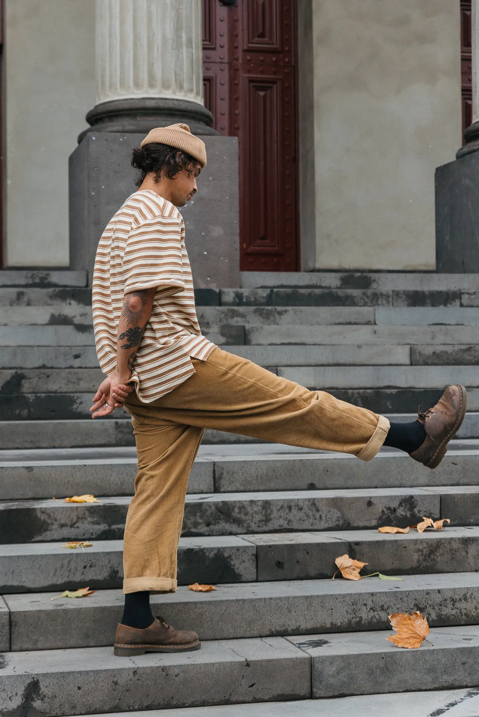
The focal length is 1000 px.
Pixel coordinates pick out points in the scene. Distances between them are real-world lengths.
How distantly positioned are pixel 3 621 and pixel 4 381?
8.20 ft

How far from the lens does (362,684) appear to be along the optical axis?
3.52 meters

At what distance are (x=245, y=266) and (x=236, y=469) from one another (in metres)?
6.47

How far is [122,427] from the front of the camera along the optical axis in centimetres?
552

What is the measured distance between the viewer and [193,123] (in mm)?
8008

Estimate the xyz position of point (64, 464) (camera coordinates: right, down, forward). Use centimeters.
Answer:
(-81, 49, 462)

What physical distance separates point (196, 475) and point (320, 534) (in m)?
0.68

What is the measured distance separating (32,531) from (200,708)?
1.21m

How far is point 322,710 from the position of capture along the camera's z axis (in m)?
3.35

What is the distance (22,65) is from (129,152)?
3059 millimetres

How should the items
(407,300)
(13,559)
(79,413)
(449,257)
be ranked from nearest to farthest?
(13,559) < (79,413) < (407,300) < (449,257)

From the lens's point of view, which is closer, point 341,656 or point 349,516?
point 341,656

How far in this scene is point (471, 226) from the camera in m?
9.29

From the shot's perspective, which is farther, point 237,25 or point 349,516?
point 237,25

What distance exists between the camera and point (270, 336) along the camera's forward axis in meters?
6.82

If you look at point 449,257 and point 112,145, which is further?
point 449,257

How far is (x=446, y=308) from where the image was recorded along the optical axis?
7.59m

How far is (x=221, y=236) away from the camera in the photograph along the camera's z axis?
7953 mm

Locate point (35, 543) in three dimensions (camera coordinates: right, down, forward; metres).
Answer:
(-0.86, 0.78, 4.21)

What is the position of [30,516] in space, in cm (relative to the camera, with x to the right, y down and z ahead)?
(-88, 67, 422)

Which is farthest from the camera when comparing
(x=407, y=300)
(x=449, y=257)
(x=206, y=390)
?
(x=449, y=257)

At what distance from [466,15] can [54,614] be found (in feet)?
32.2

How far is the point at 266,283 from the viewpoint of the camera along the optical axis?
8.13 m
